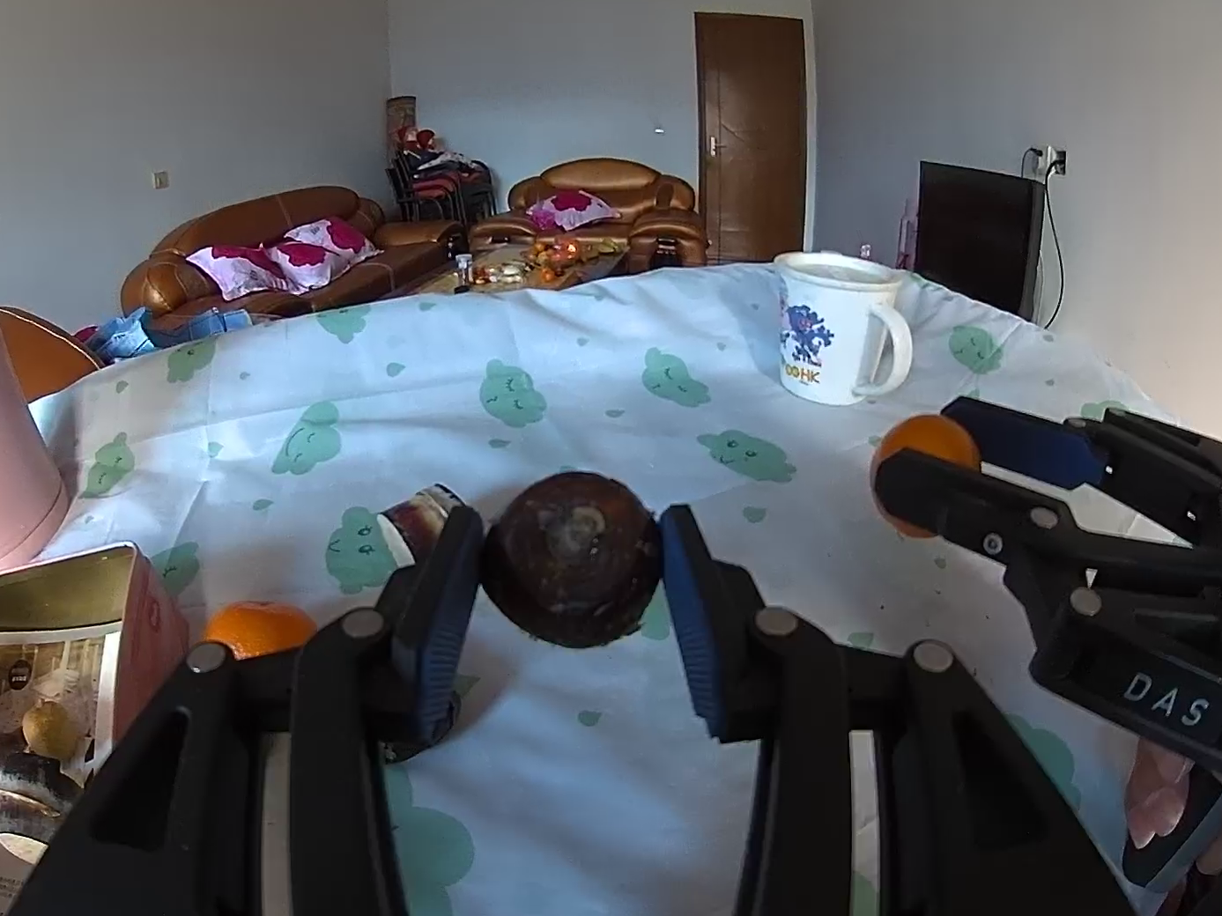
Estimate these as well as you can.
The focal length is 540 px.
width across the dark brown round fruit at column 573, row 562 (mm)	37
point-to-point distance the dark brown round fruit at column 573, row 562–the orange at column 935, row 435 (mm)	104
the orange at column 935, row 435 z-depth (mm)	124
